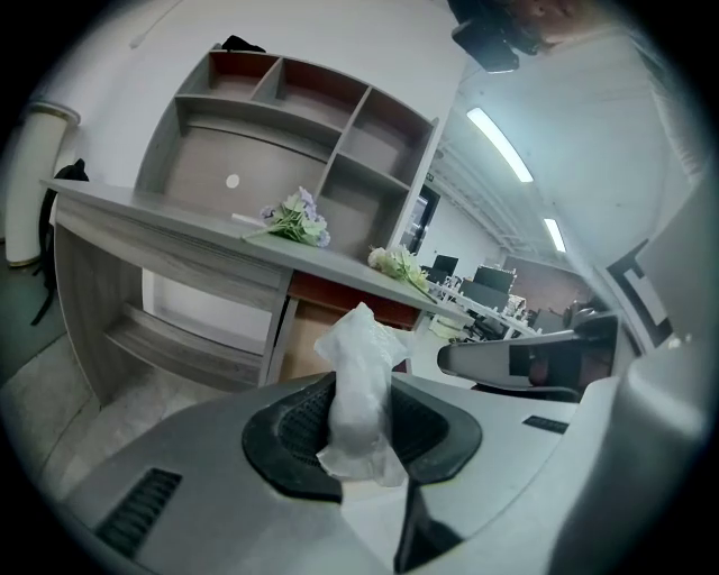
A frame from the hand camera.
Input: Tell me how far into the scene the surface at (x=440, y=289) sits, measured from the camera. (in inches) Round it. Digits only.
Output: 103
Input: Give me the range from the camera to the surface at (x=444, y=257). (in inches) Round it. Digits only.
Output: 118
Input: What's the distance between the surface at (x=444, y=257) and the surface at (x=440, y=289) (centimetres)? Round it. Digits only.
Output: 75
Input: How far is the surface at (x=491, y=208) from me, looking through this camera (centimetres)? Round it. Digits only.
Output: 285
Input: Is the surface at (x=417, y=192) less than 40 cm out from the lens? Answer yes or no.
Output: no
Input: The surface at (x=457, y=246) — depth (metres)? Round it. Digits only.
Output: 3.67
